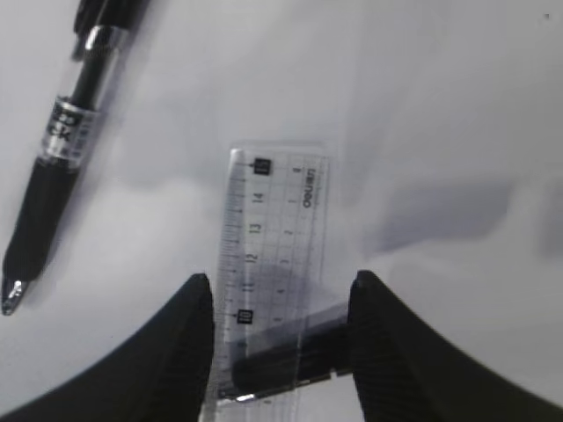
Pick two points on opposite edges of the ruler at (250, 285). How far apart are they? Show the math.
True size ≈ 3.1 cm
Opposite edges: (218, 282), (308, 292)
Size in pixels = √((308 - 218)² + (292 - 282)²) = 91 px
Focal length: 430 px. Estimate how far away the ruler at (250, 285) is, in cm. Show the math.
Depth = focal length × true size / size in pixels = 430 × 3.1 / 91 = 14.6 cm
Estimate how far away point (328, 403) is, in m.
0.165
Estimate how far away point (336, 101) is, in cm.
13.1
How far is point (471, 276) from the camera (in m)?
0.151
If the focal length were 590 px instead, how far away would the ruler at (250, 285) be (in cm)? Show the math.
Depth = focal length × true size / size in pixels = 590 × 3.1 / 91 = 20.1 cm
